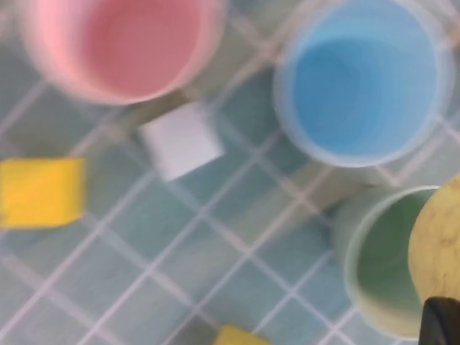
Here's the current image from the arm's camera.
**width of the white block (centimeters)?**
3.6 cm

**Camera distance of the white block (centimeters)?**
Roughly 28.9 cm.

